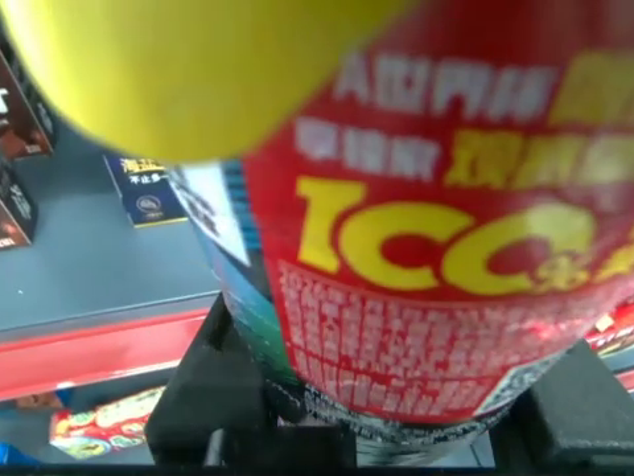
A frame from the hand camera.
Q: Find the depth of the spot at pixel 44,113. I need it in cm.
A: About 39.0 cm.
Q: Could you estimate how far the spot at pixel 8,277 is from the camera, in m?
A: About 0.301 m.
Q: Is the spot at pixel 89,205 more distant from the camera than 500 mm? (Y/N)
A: N.
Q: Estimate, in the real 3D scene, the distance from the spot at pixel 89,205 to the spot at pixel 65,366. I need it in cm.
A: About 12.9 cm.
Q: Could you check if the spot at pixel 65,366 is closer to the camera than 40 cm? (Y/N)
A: Y.
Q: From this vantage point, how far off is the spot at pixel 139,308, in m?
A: About 0.284 m.
